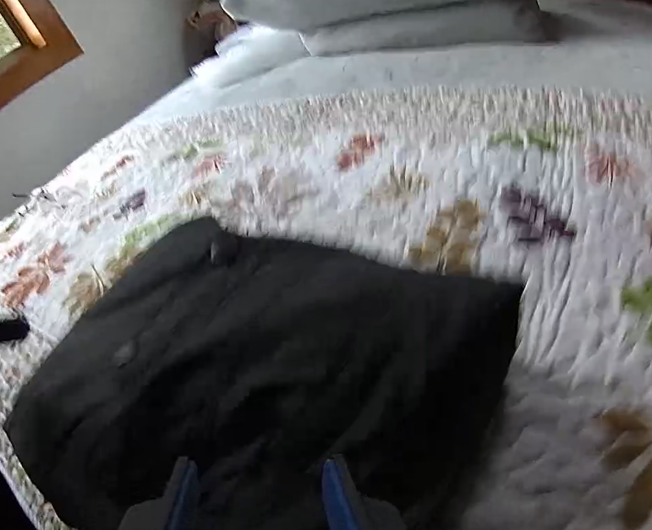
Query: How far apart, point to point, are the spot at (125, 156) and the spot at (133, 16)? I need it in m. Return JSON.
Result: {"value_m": 1.394}
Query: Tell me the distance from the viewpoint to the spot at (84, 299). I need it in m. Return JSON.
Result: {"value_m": 0.469}
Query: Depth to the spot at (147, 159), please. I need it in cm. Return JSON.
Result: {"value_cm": 83.4}
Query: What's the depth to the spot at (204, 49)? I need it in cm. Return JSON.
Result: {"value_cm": 210.8}
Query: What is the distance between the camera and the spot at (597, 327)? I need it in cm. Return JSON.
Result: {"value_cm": 23.1}
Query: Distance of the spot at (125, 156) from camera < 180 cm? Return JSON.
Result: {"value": true}
